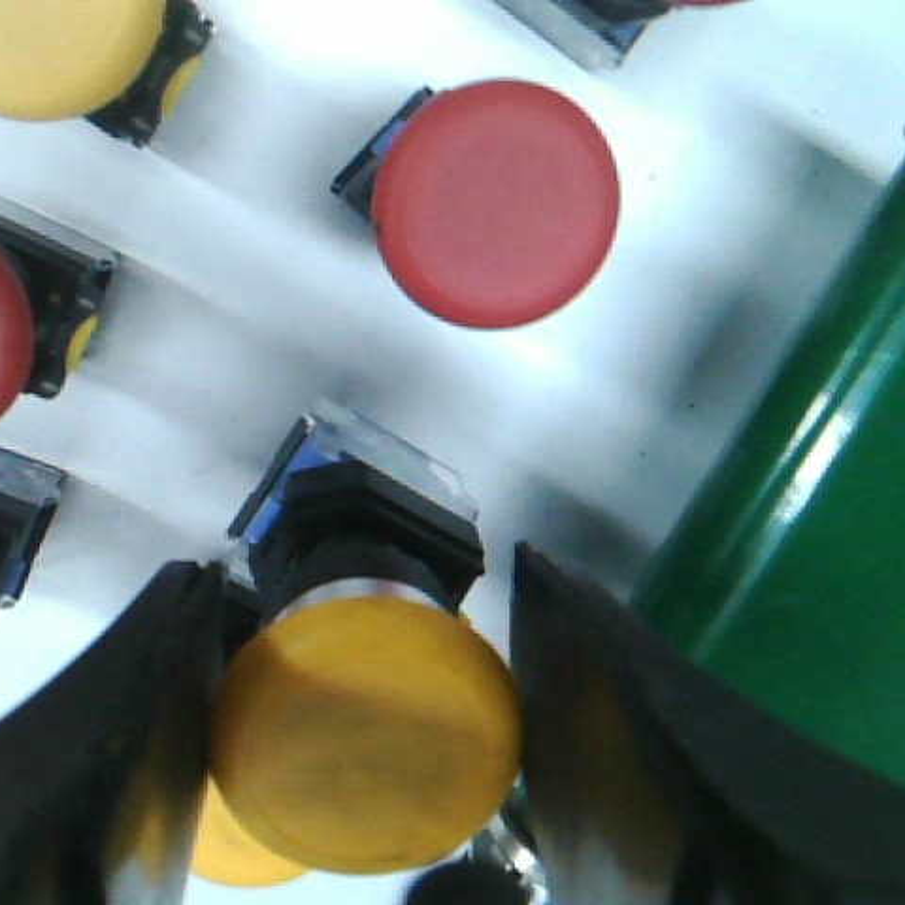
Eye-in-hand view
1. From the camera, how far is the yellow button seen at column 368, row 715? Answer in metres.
0.107
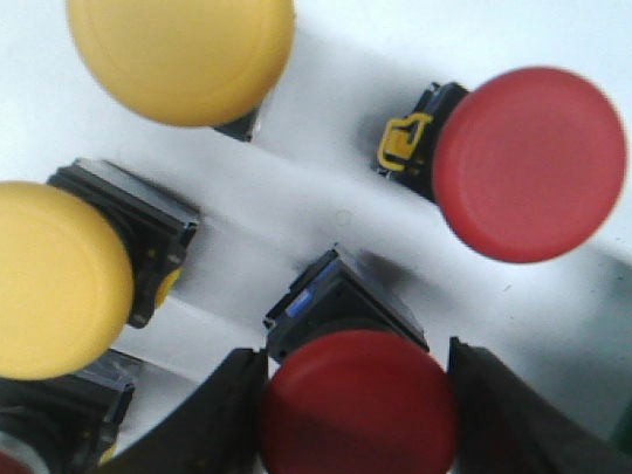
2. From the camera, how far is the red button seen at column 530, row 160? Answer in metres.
0.111
